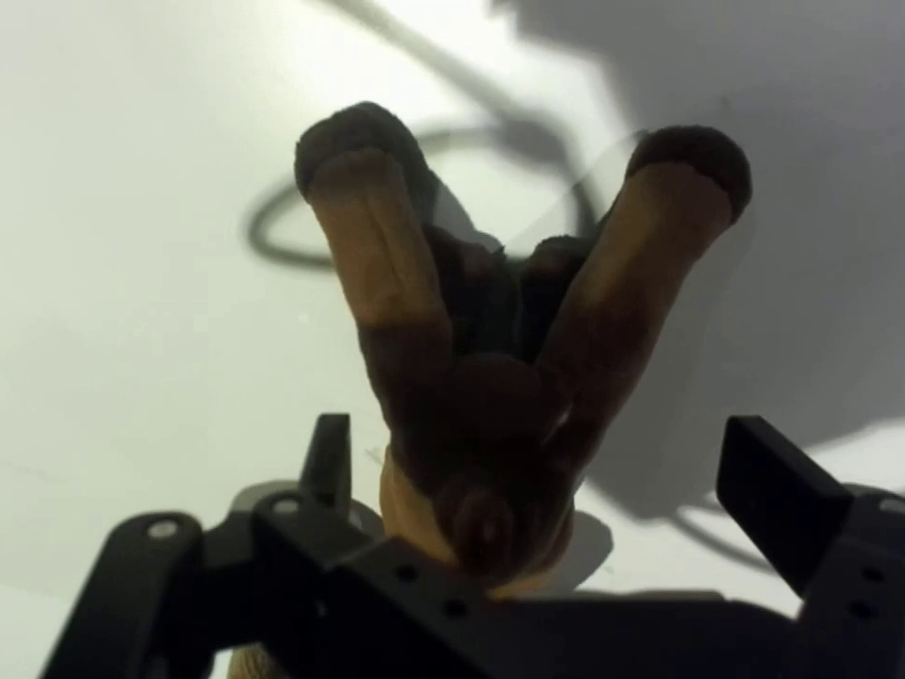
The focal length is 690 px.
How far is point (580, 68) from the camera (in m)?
0.195
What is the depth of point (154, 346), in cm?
25.9
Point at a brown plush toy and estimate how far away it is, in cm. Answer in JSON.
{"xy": [485, 451], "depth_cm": 16.6}
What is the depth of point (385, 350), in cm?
17.1
